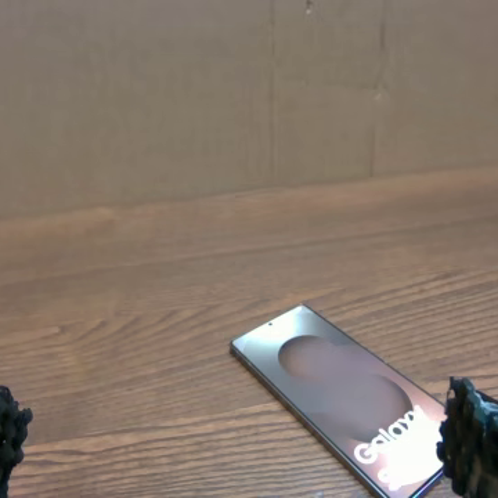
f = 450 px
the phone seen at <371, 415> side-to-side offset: 8.6 centimeters right
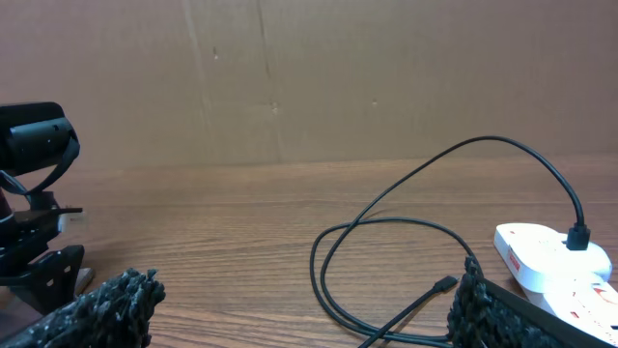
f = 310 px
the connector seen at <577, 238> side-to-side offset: 22.8 centimeters right
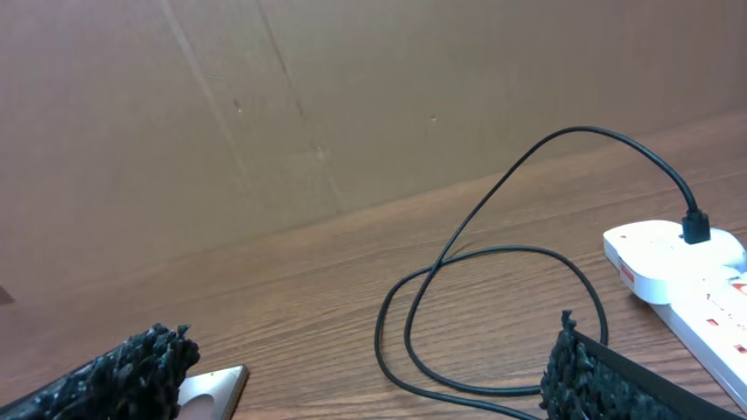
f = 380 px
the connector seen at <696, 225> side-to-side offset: 22.1 centimeters right
